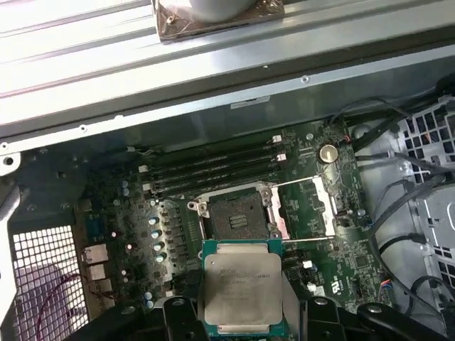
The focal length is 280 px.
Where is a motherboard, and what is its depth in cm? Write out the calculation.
Location: (285, 185)
Edge pixels: (84, 251), (367, 212)
Apparent size = √((367 − 84)² + (251 − 212)²) = 286 px
Real size ≈ 30.0 cm
Depth = focal length × real size / apparent size = 280 × 30.0 / 286 = 29.4 cm
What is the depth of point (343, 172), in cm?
31.3
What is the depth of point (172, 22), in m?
0.345
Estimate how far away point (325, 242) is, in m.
0.308
